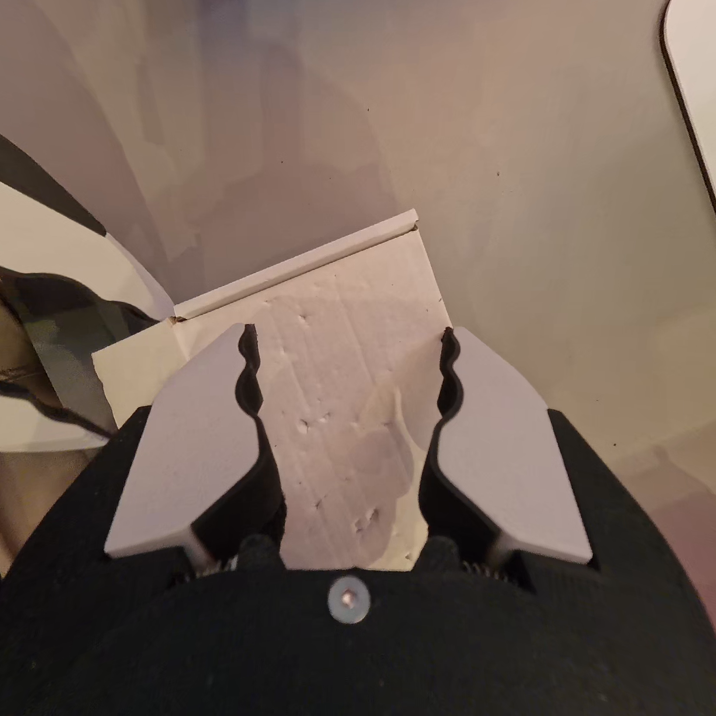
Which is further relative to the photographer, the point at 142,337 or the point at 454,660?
the point at 142,337

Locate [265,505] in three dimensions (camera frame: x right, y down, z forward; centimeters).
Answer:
(-2.0, 3.2, 7.6)

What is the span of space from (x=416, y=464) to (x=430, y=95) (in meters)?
0.186

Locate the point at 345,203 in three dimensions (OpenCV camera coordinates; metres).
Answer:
(-0.007, -0.083, 0.188)

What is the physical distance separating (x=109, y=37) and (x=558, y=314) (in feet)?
0.910

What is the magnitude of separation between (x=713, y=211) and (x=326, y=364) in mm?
227

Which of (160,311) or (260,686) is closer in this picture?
(260,686)

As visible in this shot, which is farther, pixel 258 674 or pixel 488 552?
pixel 488 552

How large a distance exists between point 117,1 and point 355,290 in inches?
7.86

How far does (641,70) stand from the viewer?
0.619 ft

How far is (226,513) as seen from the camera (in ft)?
0.211

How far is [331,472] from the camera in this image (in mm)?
146

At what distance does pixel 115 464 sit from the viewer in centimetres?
7.1

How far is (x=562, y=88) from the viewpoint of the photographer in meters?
0.188

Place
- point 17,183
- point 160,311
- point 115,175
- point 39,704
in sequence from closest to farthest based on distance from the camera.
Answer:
point 39,704 < point 17,183 < point 160,311 < point 115,175

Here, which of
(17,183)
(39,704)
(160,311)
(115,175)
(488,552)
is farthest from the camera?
(115,175)

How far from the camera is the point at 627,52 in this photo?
0.188 m

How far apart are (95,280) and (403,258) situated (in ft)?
0.409

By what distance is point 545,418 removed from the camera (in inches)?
3.45

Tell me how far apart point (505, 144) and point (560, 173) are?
34mm

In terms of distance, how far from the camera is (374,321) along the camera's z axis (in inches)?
5.60

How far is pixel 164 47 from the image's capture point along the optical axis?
0.585 ft

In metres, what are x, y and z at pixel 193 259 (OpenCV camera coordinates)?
(-0.089, -0.053, 0.187)
